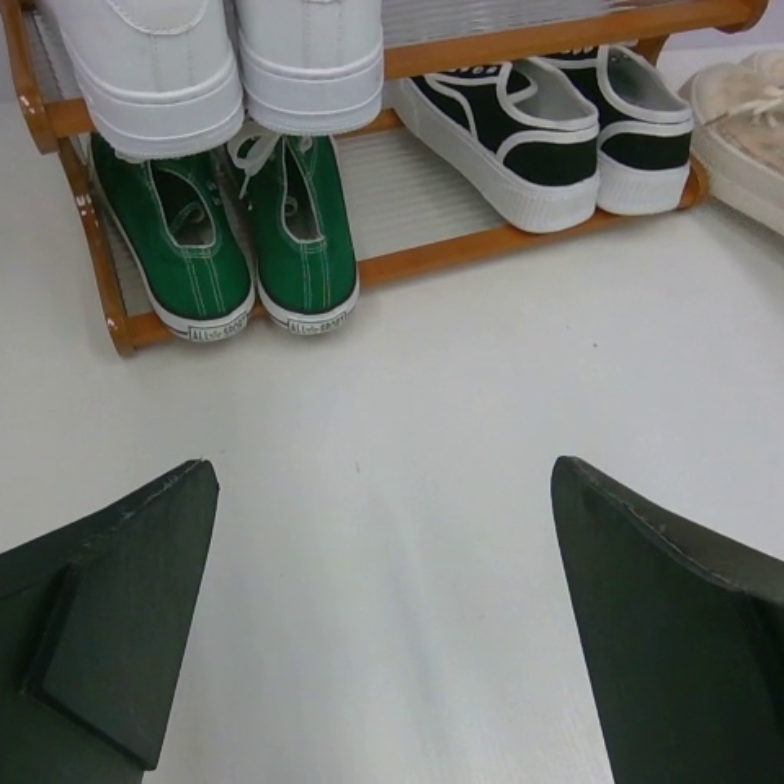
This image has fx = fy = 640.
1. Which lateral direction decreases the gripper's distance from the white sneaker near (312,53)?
Left
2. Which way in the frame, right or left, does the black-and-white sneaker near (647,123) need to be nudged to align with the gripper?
Left
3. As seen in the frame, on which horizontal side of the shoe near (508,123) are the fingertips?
Left
